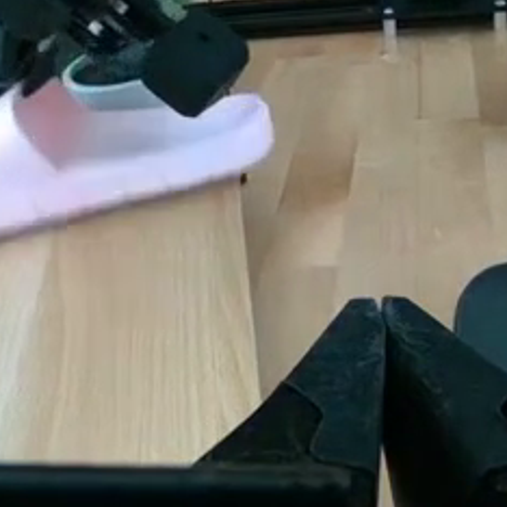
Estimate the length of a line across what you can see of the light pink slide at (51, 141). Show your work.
True span ≈ 7.9 cm
Edge pixels: (39, 92), (71, 218)
Span in pixels = √((71 - 39)² + (218 - 92)²) = 130 px
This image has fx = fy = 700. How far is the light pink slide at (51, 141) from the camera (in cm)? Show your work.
Depth = focal length × true span / span in pixels = 700 × 7.9 / 130 = 42.5 cm
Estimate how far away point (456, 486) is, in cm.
6.6
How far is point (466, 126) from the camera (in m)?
0.536
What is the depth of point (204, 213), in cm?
40.1
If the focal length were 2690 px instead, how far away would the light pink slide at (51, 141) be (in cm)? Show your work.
Depth = focal length × true span / span in pixels = 2690 × 7.9 / 130 = 163.5 cm
